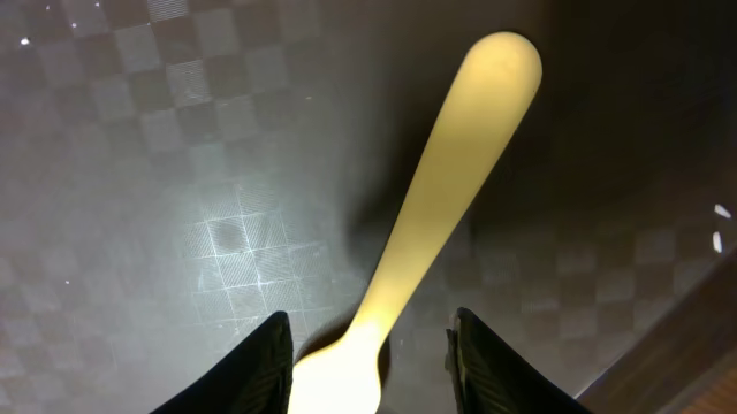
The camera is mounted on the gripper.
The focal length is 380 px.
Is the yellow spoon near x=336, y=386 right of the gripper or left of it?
Left
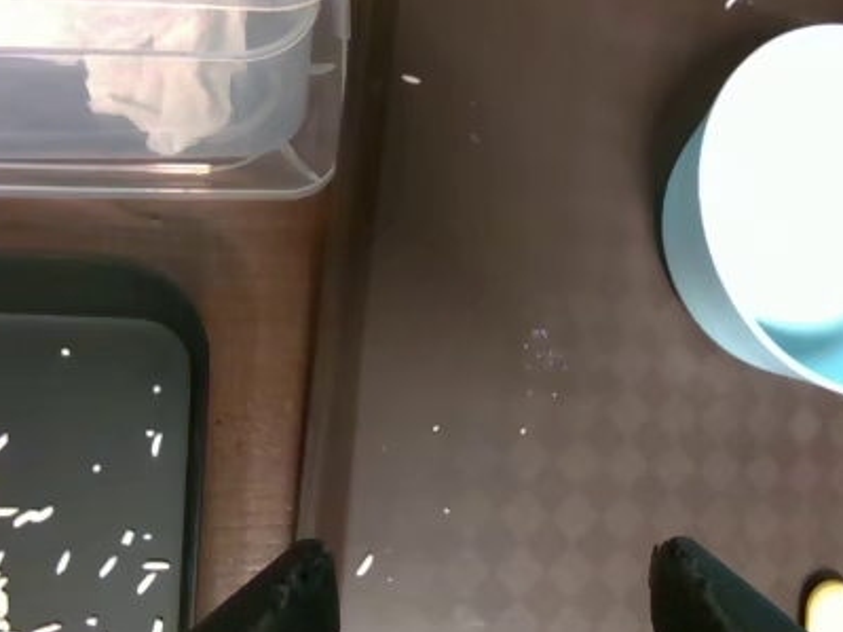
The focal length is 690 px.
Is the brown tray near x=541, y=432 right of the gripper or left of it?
Right
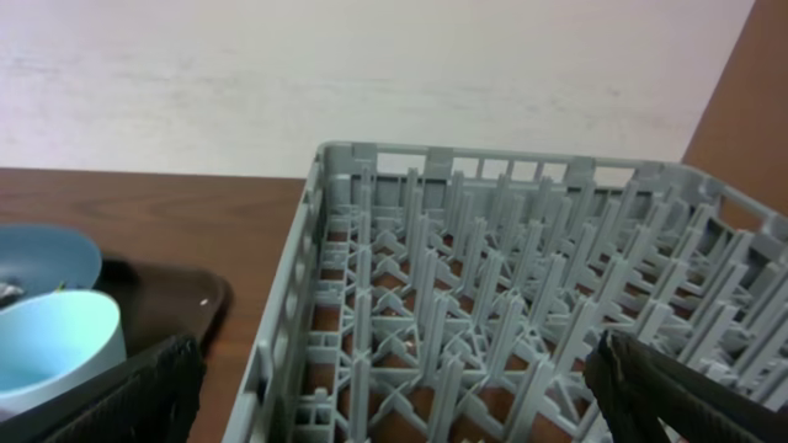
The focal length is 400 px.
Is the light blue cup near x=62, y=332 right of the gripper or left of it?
Left
